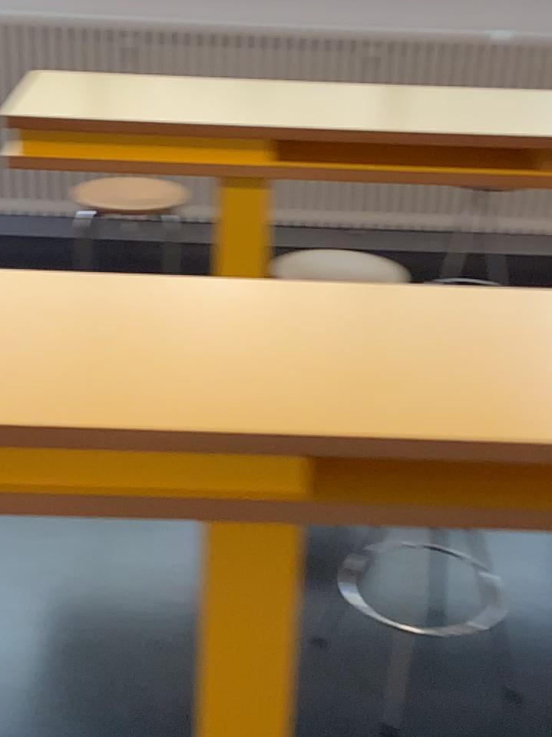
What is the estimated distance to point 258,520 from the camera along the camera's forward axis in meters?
1.42

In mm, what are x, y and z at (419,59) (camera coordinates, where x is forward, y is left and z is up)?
(4207, -495, 1067)

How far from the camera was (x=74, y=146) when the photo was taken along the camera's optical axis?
282 centimetres

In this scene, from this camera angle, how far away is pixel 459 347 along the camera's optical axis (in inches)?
63.6

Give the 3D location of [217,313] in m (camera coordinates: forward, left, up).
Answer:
(1.68, 0.08, 0.08)

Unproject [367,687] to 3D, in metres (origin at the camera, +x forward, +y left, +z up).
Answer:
(2.35, -0.18, -0.61)

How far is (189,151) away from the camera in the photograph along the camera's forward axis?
282 centimetres

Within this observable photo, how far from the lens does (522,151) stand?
281cm

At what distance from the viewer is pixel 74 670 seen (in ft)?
7.71

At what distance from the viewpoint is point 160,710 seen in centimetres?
226

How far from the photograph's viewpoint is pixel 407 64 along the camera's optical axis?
13.7 ft

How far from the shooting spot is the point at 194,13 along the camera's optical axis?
4286 mm

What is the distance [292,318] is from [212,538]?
35 centimetres
